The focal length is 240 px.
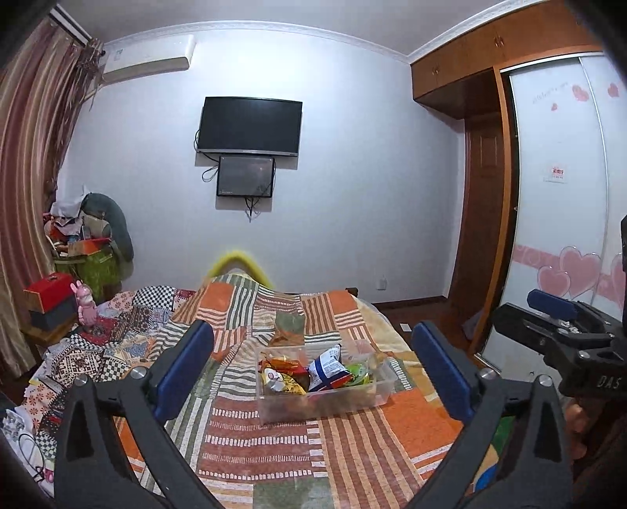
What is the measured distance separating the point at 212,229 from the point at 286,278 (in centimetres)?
69.2

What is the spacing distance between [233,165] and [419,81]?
184.5cm

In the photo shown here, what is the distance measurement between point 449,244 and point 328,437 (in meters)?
2.445

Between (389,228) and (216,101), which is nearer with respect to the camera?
(216,101)

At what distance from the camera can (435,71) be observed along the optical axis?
1433 mm

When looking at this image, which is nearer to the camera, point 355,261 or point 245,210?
point 245,210

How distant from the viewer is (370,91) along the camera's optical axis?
5.599 ft

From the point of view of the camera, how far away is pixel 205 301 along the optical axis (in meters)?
0.859

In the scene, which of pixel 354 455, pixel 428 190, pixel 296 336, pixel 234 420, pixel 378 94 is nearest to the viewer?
pixel 354 455

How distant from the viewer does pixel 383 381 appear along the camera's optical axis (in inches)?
14.92

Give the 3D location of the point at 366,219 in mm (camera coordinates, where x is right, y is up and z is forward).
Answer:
(432, 282, 1955)

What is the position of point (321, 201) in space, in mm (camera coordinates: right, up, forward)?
(52, 396, 1821)

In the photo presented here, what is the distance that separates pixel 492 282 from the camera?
1.163m

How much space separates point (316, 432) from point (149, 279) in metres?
1.811

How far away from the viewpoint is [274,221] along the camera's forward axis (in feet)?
5.785

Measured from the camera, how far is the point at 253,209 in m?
1.701

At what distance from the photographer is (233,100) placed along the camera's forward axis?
4.620ft

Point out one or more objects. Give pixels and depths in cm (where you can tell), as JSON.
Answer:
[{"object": "pale wall", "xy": [353, 196], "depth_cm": 187.7}, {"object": "snacks", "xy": [329, 370], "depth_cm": 36.9}, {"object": "air conditioner", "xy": [147, 59]}, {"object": "black television", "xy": [250, 126], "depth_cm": 149.3}, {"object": "patchwork-covered bed", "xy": [267, 443], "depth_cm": 29.6}, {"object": "wooden wardrobe", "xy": [482, 196], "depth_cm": 184.4}]
